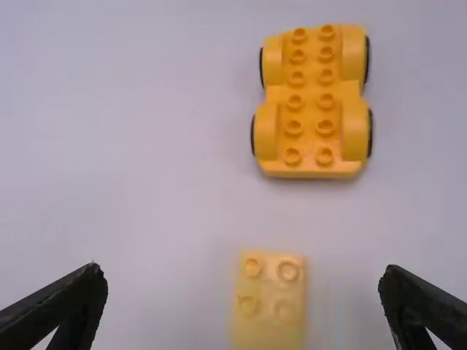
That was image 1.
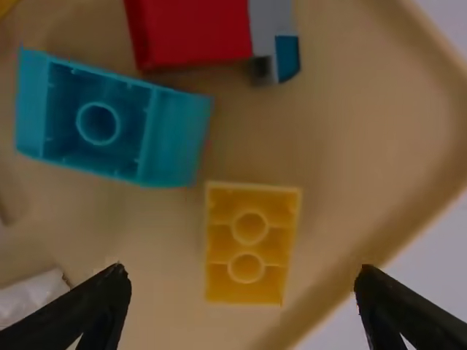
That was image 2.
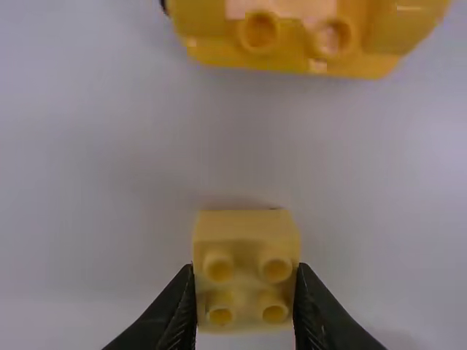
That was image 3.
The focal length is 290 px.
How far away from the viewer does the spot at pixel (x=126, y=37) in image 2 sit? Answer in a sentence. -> It's about 3.9 inches away.
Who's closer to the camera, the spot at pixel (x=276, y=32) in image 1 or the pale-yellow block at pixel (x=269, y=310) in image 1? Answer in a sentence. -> The pale-yellow block at pixel (x=269, y=310) in image 1 is nearer.
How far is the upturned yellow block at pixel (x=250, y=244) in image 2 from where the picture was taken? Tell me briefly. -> Roughly 4.0 inches from the viewpoint.
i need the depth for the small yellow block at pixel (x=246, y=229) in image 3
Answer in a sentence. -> Its depth is about 3.4 inches.
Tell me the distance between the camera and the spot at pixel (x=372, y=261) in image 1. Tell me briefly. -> About 5.4 inches from the camera.
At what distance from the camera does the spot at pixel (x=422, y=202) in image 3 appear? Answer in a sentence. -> I'd estimate 3.9 inches.
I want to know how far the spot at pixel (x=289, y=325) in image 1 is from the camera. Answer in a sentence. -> I'd say 4.7 inches.
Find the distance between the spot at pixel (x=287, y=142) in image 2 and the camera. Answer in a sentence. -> It's 4.4 inches away.
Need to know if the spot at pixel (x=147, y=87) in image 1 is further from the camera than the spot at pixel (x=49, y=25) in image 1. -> No
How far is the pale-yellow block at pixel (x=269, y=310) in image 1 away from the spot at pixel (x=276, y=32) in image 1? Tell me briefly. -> Somewhere around 7.2 inches.
